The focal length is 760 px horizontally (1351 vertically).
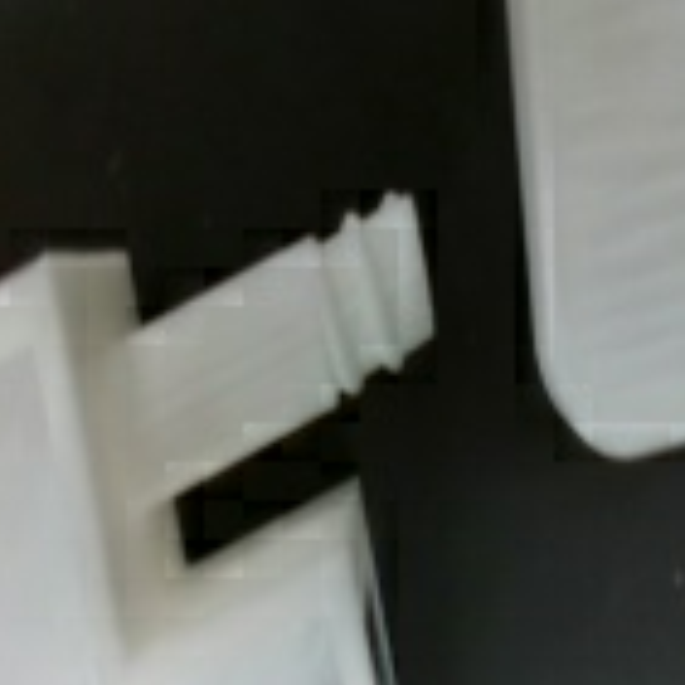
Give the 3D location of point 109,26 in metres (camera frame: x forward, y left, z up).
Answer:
(0.127, 0.038, 0.029)

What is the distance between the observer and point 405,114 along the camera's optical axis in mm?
124

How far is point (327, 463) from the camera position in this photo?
0.13m

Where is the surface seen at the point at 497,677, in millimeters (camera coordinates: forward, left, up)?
(128, -26, -32)

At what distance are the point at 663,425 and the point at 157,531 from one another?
0.247 ft

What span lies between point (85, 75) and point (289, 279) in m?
0.04

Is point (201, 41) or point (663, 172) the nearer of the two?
point (663, 172)

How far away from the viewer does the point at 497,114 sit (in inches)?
4.85

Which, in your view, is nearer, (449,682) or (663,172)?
(663,172)

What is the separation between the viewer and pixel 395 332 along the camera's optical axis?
0.11m

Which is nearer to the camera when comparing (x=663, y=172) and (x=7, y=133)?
(x=663, y=172)

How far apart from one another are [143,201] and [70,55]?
1.7 centimetres

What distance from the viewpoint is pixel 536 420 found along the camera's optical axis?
125 millimetres

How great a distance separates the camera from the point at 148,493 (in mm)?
114

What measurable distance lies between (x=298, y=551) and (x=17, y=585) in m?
0.05

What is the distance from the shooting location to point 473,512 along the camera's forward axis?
0.13m

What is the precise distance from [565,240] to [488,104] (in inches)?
0.96

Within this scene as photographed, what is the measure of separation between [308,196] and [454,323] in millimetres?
27

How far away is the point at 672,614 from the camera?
0.12 meters

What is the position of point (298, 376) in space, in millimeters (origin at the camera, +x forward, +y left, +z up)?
(109, 6, -3)

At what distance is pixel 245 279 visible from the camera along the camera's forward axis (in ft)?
0.36
